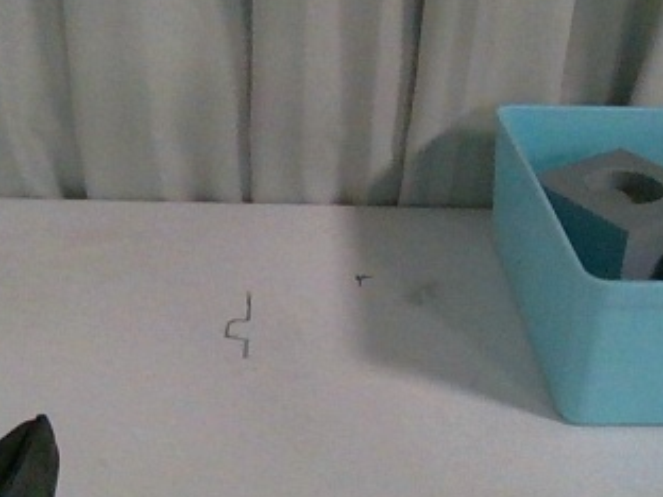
camera depth of pixel 479,7	58 centimetres
camera-to-pixel 564,283 distance	46 centimetres
pixel 651,226 distance from lens	51 centimetres
